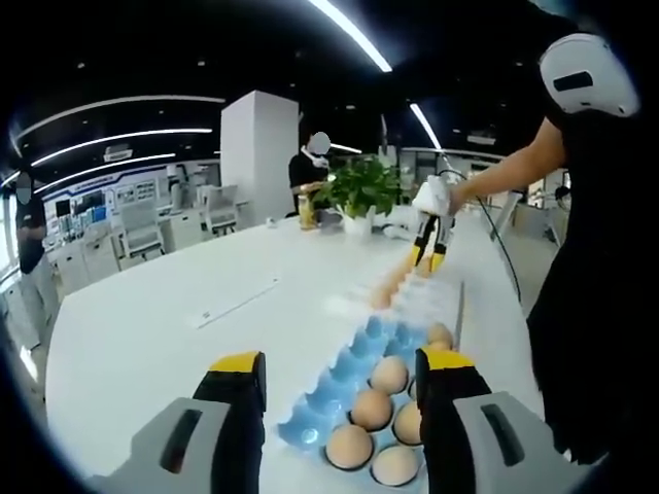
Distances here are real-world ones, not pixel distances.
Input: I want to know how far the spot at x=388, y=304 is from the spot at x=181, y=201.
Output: 325.1 cm.
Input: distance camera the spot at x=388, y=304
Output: 36.3 cm.
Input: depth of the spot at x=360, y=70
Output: 238.9 cm.
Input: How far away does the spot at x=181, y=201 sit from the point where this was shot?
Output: 252.4 cm.
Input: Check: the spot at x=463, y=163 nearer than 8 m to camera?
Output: Yes.
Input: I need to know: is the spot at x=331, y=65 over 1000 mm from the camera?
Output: Yes.
